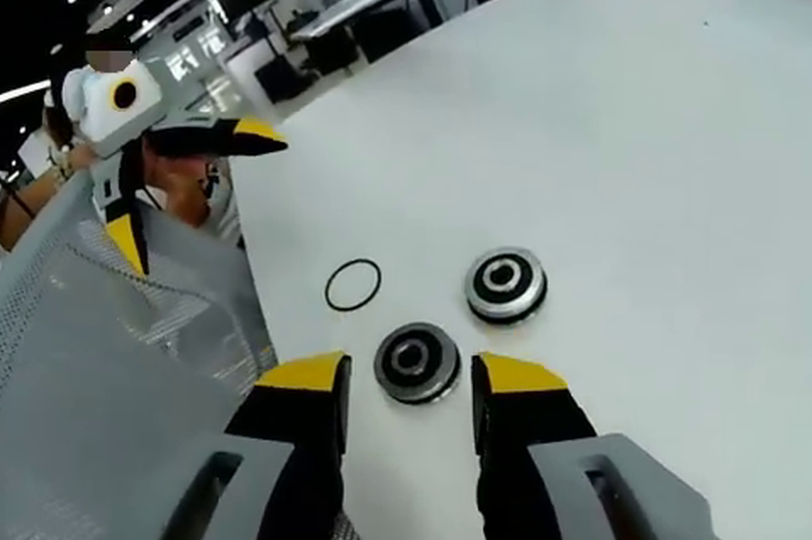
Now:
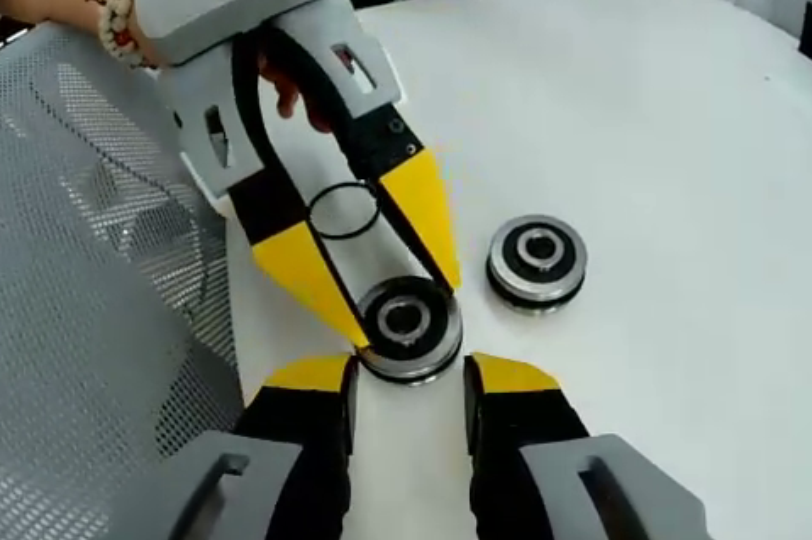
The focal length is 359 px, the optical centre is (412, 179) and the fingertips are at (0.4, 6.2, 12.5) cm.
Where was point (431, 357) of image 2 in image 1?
[434, 381]
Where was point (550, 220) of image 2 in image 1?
[507, 250]
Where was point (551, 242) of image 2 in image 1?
[510, 269]
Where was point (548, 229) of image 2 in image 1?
[506, 258]
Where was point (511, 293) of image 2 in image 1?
[489, 316]
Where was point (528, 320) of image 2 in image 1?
[512, 331]
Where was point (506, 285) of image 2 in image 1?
[483, 311]
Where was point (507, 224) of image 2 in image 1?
[475, 262]
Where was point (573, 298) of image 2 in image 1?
[544, 302]
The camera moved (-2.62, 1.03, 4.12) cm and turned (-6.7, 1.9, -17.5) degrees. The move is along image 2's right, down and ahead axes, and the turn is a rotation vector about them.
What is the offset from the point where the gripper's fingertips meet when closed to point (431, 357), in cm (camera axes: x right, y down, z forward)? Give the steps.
Match in image 1: (434, 381)
Lens distortion: too large to triangulate
Depth by eye ≈ 11.3 cm
Right of the camera ≈ 0.7 cm
Down from the camera ≈ 6.2 cm
Offset = (right, down, depth) − fingertips = (0.7, 6.2, 11.3) − (0.4, 6.2, 12.5) = (0.3, 0.0, -1.2) cm
Would the fingertips close on that exact spot? yes
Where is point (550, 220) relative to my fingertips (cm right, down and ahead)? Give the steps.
Match in image 1: (507, 250)
Lens distortion: small
Without the rotation = (507, 250) rotated by (6.7, -1.9, 17.5) degrees = (474, 230)
Shift in x = 474 − 550 = -76 px
Pixels from centre = 474 − 412 = 62 px
Depth = (focal length × move right − pixels from centre × move ahead) / shift = (359 × (-2.62) − 62 × 4.12) / (-76) = (-940.58 − 255.44) / (-76) = -1196.02 / (-76) = 15.7 cm
Right of the camera ≈ 6.4 cm
Down from the camera ≈ 1.9 cm
Offset = (right, down, depth) − fingertips = (6.4, 1.9, 15.7) − (0.4, 6.2, 12.5) = (6.0, -4.3, 3.2) cm
Would the fingertips close on that exact spot? no
